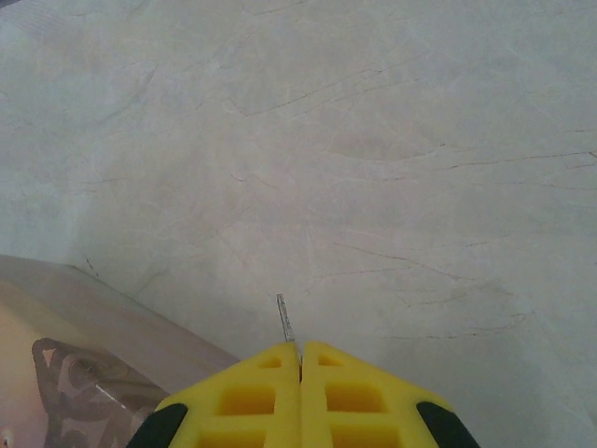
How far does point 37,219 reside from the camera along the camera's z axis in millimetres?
277

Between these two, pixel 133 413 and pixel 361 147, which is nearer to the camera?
pixel 133 413

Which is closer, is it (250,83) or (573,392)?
(573,392)

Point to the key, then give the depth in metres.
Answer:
[284, 322], 0.174 metres

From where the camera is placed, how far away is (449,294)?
14.9cm

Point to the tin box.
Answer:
[84,326]

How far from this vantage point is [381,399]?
0.067m

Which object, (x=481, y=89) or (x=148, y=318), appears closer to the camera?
(x=481, y=89)

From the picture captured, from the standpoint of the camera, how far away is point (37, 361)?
120 mm

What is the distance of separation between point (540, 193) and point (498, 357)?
0.215ft

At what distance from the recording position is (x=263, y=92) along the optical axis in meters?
0.212

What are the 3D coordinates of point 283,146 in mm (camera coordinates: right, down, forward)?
(-6, -43, 198)

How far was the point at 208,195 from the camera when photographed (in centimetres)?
21.2

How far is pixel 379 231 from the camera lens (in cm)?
16.6

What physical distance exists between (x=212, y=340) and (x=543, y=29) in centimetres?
21.0

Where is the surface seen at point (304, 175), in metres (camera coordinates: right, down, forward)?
(0.005, -0.026, 0.189)

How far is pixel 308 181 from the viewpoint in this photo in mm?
187

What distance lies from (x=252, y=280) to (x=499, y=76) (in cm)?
14.8

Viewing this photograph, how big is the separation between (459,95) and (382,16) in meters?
0.063
